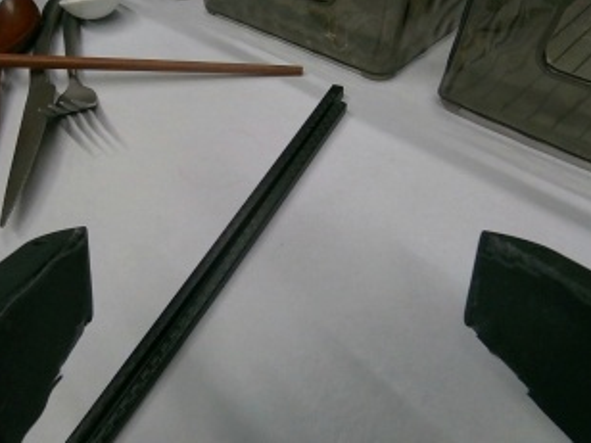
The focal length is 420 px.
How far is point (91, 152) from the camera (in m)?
0.204
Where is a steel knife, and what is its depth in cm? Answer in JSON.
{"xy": [43, 89], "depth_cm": 23.5}
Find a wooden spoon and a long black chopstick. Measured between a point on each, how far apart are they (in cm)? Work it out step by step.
Wooden spoon: at (14, 23), depth ≈ 27.4 cm
Long black chopstick: at (129, 386), depth ≈ 12.6 cm
Difference in the image plane ≈ 21.1 cm
Depth difference = 27.4 − 12.6 = 14.8 cm
Distance = √(difference in the image plane² + depth difference²) = √(21.1² + 14.8²) = 25.8 cm
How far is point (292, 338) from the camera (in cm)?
13.3
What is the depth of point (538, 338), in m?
0.073
